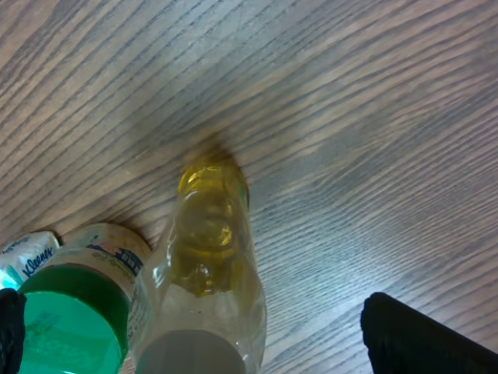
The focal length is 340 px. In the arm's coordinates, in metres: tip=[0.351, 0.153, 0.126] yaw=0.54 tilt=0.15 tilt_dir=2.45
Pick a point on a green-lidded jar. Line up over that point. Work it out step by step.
Green-lidded jar: at (73, 324)
Going straight down, the gripper lands at: (200, 308)
Offset right in the image ≈ -0.063 m
Offset up in the image ≈ -0.051 m
Image right, in the arm's axes = (cos(yaw), sin(yaw)) = (cos(0.54), sin(0.54)) = (0.858, 0.514)
Image up, in the arm's axes = (-sin(yaw), cos(yaw)) = (-0.514, 0.858)
Move = offset right · image right + offset up · image up = -0.063 · (0.858, 0.514) + (-0.051) · (-0.514, 0.858) = (-0.028, -0.076) m
Goal = tip + move = (0.351, 0.153) + (-0.028, -0.076) = (0.323, 0.077) m
Distance to move = √((-0.028)² + (-0.076)²) = 0.081 m
Lined up before the move (within 0.02 m)? 0.081 ≥ 0.02, so no
